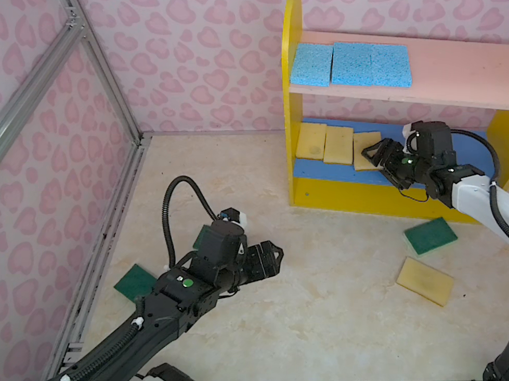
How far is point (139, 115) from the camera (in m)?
1.210
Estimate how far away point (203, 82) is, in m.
1.121
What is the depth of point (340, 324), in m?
0.859
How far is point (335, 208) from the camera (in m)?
1.027
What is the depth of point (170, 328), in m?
0.533
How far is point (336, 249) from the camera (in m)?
0.976
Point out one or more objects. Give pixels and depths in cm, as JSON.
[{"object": "green scouring pad", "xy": [135, 280], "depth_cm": 89.9}, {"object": "green scouring pad", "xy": [423, 237], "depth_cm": 98.0}]
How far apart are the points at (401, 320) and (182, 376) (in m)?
0.468
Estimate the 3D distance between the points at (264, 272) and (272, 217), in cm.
33.1
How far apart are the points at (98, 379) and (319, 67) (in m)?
0.599
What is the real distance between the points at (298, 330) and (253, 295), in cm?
13.0
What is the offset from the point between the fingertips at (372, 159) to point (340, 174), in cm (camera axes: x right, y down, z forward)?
-7.5, 3.6, 1.3
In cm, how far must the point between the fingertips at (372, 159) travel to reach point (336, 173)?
9.3
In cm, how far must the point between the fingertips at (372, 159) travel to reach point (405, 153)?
11.2
